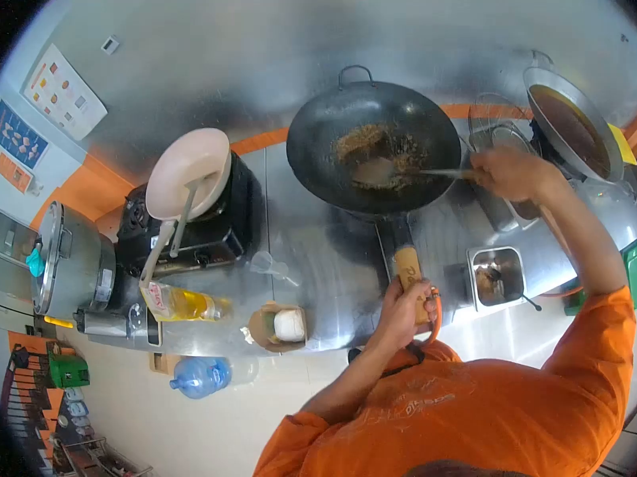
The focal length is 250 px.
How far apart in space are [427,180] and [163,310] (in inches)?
27.81

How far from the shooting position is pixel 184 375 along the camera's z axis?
1134 millimetres

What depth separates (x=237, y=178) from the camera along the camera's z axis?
696mm

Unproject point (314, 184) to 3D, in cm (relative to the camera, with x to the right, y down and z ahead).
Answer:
(-0.9, -11.2, 50.4)

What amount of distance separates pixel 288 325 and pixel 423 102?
0.666m

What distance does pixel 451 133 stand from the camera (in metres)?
0.477

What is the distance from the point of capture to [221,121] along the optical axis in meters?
0.801

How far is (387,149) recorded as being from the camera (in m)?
0.594

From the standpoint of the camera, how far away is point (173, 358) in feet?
4.135

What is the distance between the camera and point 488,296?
0.536 meters

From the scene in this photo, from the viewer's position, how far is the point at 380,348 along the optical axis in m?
0.311

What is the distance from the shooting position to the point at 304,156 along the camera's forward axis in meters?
0.531

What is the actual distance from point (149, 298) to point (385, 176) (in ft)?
2.091

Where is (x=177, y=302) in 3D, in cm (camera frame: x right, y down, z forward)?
(-37.1, 16.4, 54.3)

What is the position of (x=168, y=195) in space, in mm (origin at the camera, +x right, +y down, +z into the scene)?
(-427, -120, 591)

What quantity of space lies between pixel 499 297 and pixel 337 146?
613 mm
